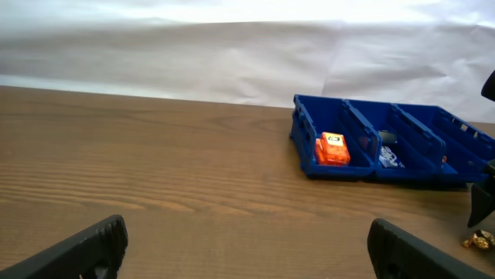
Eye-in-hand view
hmm, the gold candy @ (479, 240)... left of my hand or right? -> Right
from the fingertips, is the orange candy @ (332, 149) under 0.5m away
Write 1 for yes and 0 for no. -> 1
Is the gold candy @ (479, 240) beyond where the jaws end up after a 0.2m advance along their pointing direction? Write 1 for yes and 0 for no. -> 0
Is the tray @ (305, 147) at a distance of less than 0.2m from the tips of the gripper fingers? Write 1 for yes and 0 for no. -> 0
How far is the gold candy @ (479, 240) from the tool's pointing line, up or down, in the wrist camera image? A rough figure will do. -> Down: 0.17m
